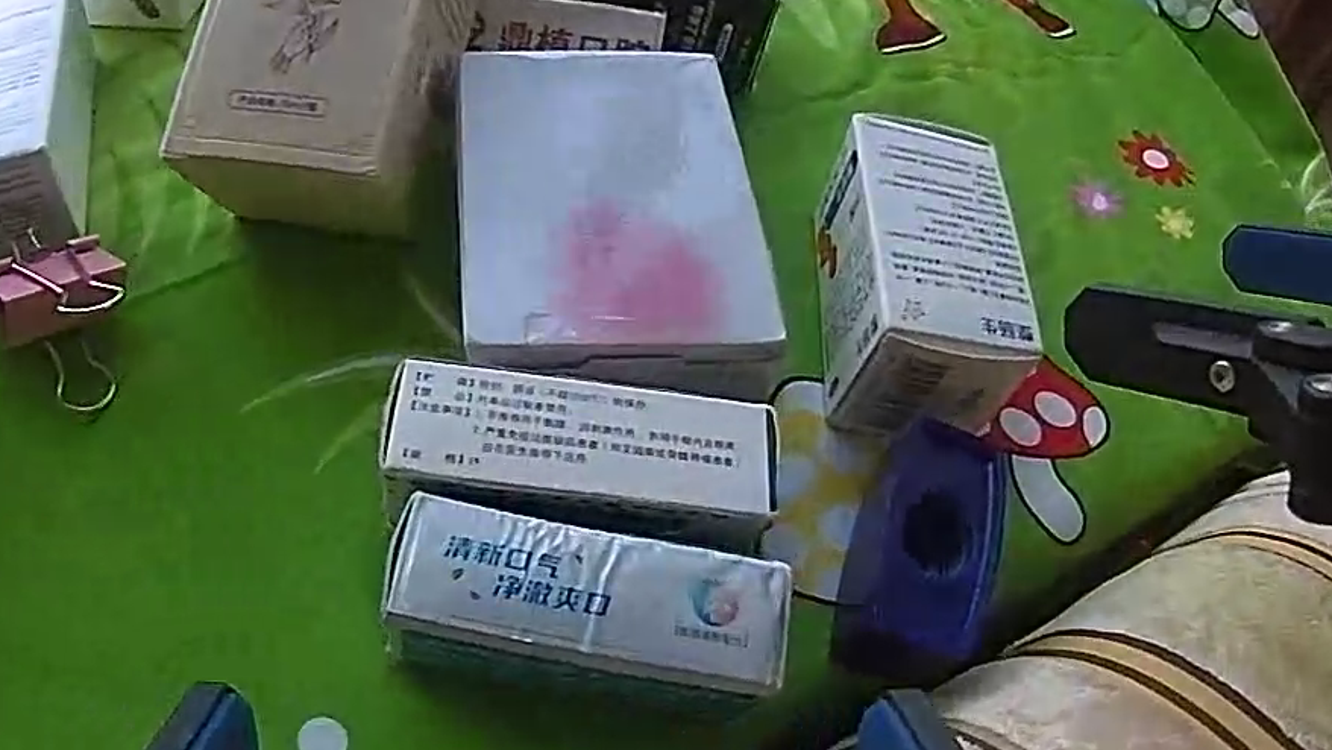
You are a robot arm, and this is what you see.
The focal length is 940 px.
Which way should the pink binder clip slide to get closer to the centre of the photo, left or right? right
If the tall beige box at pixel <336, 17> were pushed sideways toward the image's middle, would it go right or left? right
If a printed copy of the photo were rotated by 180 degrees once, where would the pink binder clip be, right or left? right
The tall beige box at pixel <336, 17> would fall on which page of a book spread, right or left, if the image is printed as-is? left
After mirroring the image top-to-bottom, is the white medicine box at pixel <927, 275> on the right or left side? right
